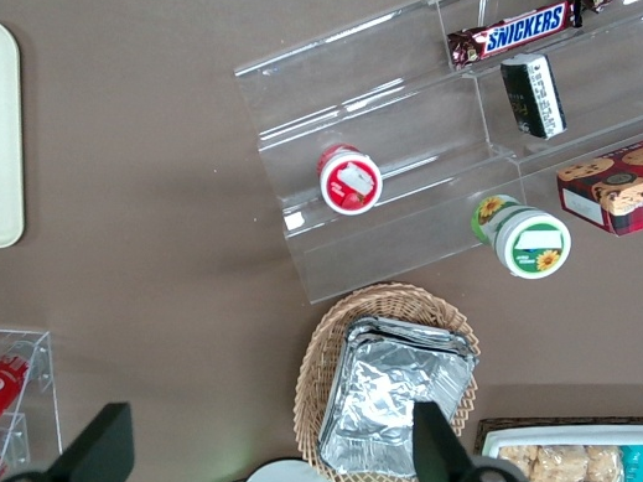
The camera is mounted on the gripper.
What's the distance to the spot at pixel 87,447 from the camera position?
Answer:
about 11.5 cm
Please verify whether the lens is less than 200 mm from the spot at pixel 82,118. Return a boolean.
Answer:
false
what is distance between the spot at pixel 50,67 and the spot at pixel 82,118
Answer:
about 6.0 cm
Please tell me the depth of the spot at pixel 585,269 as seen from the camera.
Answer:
about 64.6 cm
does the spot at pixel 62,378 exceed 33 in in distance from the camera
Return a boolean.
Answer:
false
